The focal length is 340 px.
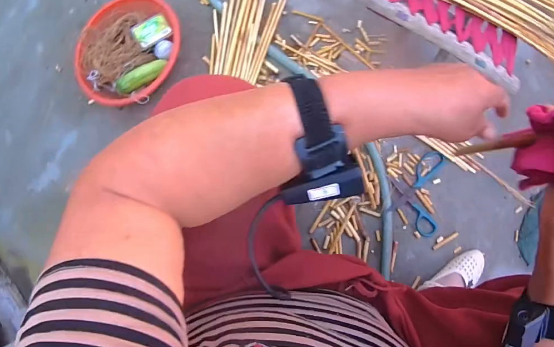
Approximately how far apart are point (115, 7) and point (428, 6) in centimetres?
66.3

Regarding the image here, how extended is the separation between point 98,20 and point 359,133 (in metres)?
0.734

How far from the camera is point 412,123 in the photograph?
22.6cm

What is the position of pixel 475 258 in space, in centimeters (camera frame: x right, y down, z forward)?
(46.2, 19.3, 67.5)

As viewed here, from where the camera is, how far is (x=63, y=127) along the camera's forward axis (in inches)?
30.92

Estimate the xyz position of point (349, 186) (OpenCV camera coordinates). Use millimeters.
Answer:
(59, 11, 276)

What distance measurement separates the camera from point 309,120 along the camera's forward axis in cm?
22.4

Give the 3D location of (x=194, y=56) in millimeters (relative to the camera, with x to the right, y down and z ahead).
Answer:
(-187, -273, 746)

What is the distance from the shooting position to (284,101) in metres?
0.225

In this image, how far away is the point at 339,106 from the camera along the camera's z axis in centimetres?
22.1

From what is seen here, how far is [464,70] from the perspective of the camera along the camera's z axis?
248mm

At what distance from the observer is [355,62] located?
0.707 metres

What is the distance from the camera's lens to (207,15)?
74.7 cm

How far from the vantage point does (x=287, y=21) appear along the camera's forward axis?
2.427 feet
